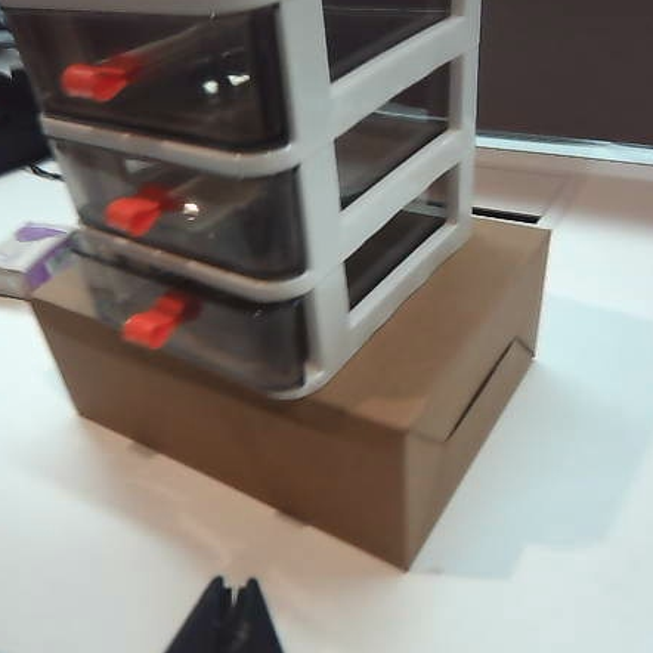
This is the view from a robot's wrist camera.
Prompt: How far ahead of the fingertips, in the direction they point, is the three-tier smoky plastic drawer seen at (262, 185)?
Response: About 15.8cm

